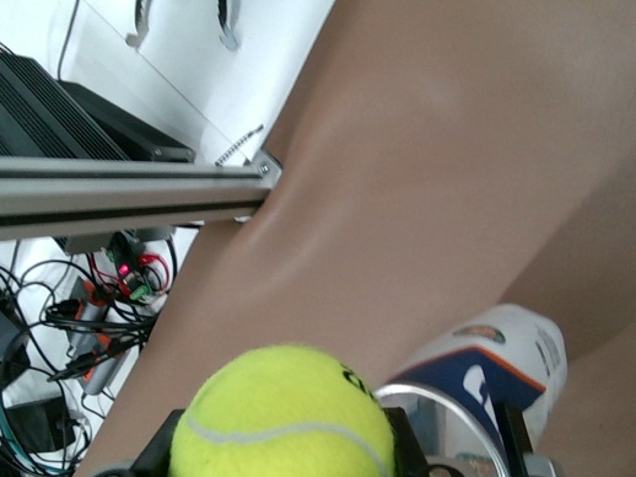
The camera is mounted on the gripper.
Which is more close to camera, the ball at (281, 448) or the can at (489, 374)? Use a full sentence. Looking at the ball at (281, 448) and the can at (489, 374), the camera sits closer to the ball.
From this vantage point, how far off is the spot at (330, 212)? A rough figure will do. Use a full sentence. Seen from the camera, the spot at (330, 212) lies at a depth of 45 cm.
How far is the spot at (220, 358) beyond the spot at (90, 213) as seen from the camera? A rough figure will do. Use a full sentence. Relative to the spot at (90, 213), the spot at (220, 358) is further back by 22 cm.
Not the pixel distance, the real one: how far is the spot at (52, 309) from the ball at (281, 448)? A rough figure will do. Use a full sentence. Between the spot at (52, 309) and the ball at (281, 448), the distance is 65 cm.
